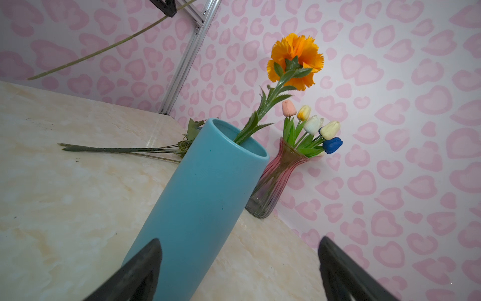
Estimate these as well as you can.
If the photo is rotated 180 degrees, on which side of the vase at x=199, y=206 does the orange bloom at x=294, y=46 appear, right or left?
left
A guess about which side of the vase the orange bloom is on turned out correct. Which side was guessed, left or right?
right
